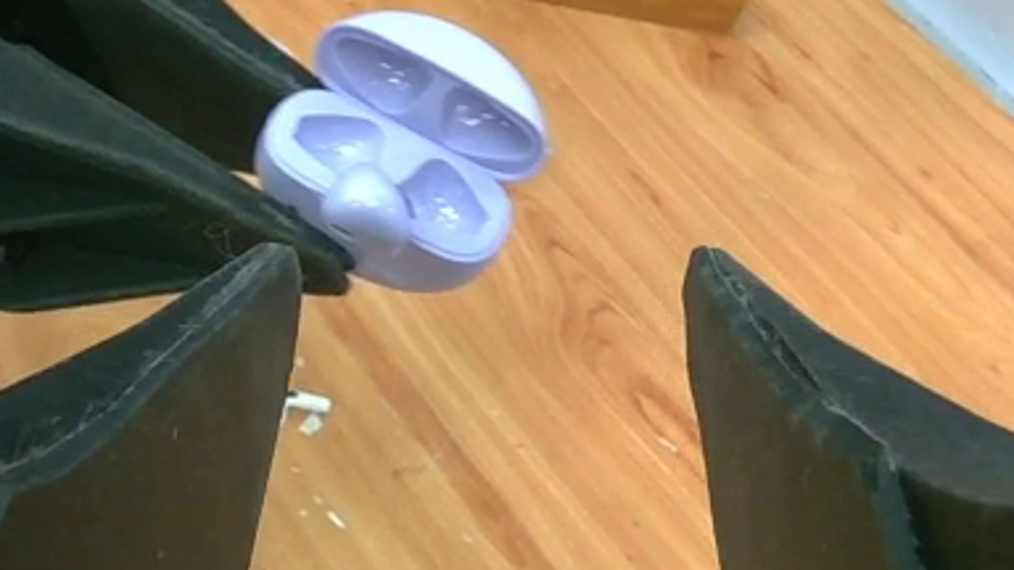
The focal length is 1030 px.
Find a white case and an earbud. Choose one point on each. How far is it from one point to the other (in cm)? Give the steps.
White case: pixel (392, 157), depth ≈ 18.9 cm
Earbud: pixel (368, 212), depth ≈ 18.3 cm
Difference in the image plane ≈ 1.0 cm
Depth difference = 18.9 - 18.3 = 0.6 cm
Total distance = √(difference in the image plane² + depth difference²) = √(1.0² + 0.6²) = 1.2 cm
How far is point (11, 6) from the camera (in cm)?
21.1
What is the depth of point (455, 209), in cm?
19.3
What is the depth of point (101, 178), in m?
0.187
